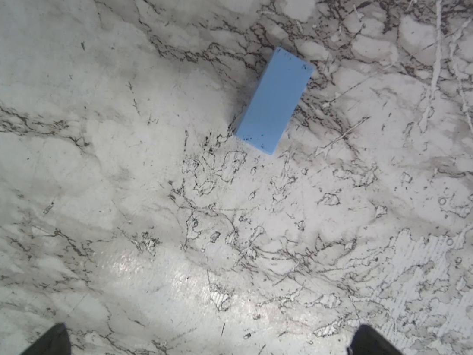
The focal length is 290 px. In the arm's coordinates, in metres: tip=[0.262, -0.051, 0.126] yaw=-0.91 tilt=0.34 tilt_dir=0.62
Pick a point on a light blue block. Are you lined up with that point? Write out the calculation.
Light blue block: pixel (274, 100)
Where the gripper would land: (203, 226)
Offset right in the picture ~ 0.046 m
Offset up in the picture ~ 0.084 m
Picture right, in the arm's axes = (cos(yaw), sin(yaw)) = (cos(-0.91), sin(-0.91)) = (0.614, -0.790)
Picture up, in the arm's axes = (-sin(yaw), cos(yaw)) = (0.790, 0.614)
Move = offset right * picture right + offset up * picture up = 0.046 * (0.614, -0.790) + 0.084 * (0.790, 0.614) = (0.095, 0.015) m
New position = tip + move = (0.262, -0.051) + (0.095, 0.015) = (0.357, -0.036) m
Length of the move = sqrt(0.095**2 + 0.015**2) = 0.096 m
Lined up (within 0.02 m)? 0.096 >= 0.02, so no
